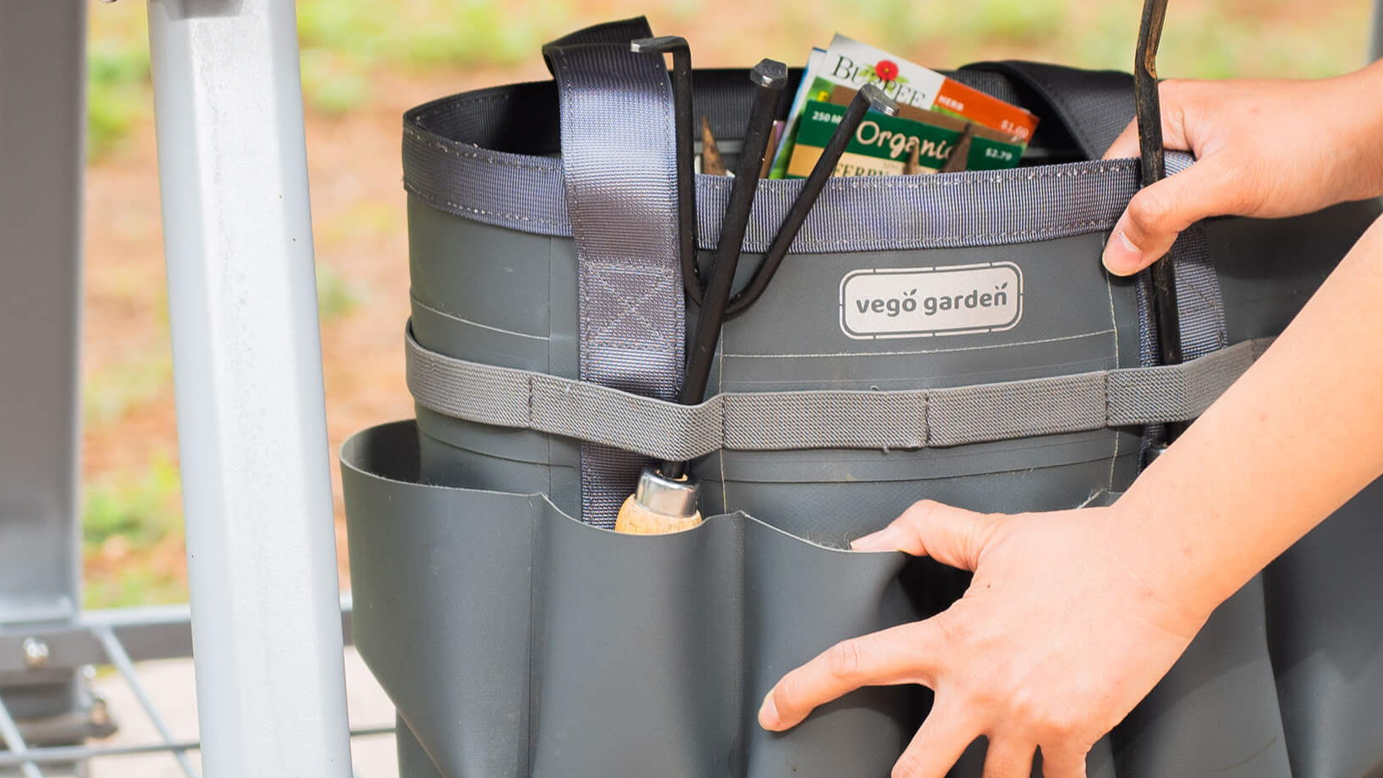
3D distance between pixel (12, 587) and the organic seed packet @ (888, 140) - 0.64 m
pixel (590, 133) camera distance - 1.28 m
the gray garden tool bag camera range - 1.33 m
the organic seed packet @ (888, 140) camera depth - 1.37 m
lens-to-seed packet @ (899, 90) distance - 1.35 m
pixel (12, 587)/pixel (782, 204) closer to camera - pixel (782, 204)
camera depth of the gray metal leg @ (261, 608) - 1.27 m
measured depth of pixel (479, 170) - 1.31 m
